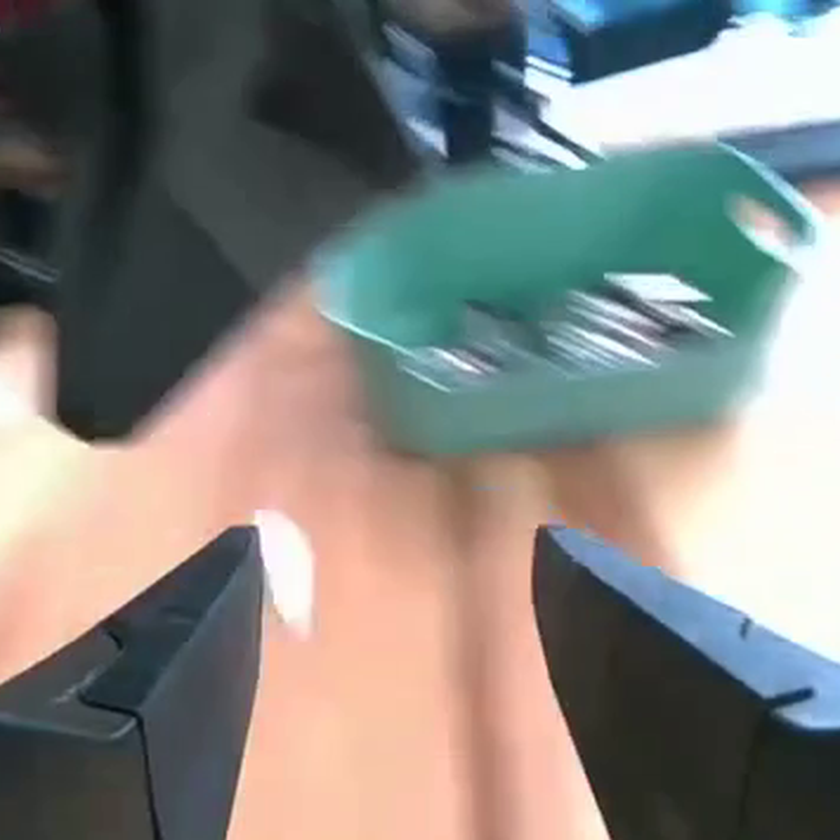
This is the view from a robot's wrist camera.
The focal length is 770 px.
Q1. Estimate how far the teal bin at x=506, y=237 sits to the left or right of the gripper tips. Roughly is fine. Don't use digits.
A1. Right: eight centimetres.

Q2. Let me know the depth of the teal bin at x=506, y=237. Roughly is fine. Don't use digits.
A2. Forty-two centimetres.

